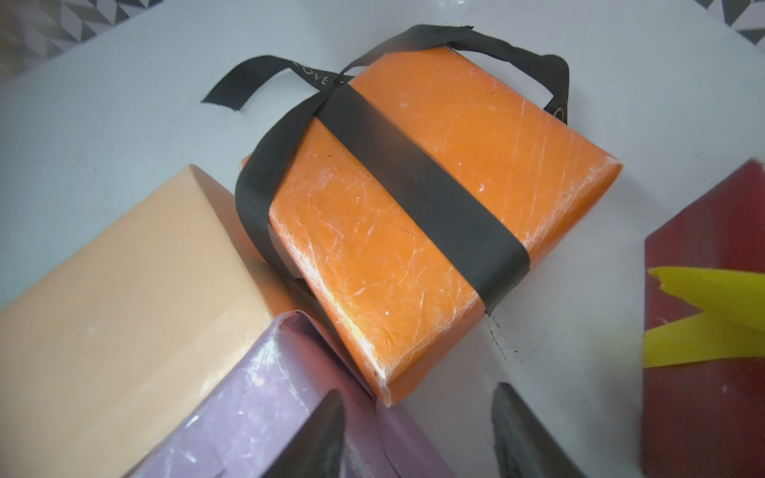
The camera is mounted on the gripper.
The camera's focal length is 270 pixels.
**Question:** Seen from the wrist camera, is moving the lilac box at 229,440 toward the orange box at 402,306 a move to the right or to the left?
**Answer:** right

**Question:** Which way, left or right, should the black ribbon at 468,234 be dragged across the image to reach the lilac box at 229,440?
**Answer:** left

**Question:** To place the lilac box at 229,440 at the orange box at 402,306, would a person move it down or up in the picture?
**Answer:** up

**Question:** Which way in the image, up or down, should the robot move the black ribbon at 468,234 to put it at the orange box at 402,306?
**Answer:** down

